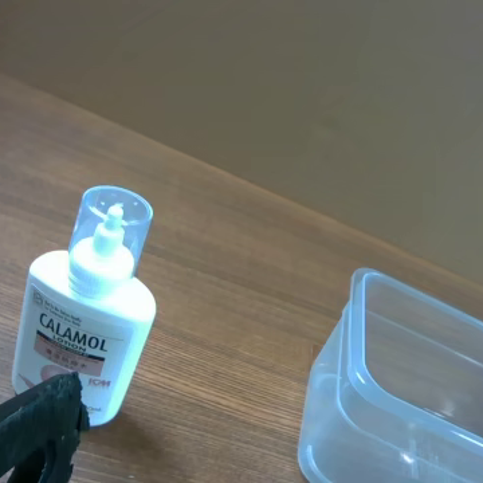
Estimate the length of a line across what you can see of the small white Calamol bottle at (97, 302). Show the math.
Real size ≈ 5.9 cm
Opposite edges: (28, 276), (151, 323)
Size in pixels = √((151 - 28)² + (323 - 276)²) = 132 px
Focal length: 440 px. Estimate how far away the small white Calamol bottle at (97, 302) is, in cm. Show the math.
Depth = focal length × real size / size in pixels = 440 × 5.9 / 132 = 19.7 cm
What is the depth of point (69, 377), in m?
0.091
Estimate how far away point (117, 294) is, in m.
0.201
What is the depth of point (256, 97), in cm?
55.6
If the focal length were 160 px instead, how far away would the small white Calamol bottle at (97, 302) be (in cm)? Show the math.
Depth = focal length × real size / size in pixels = 160 × 5.9 / 132 = 7.2 cm
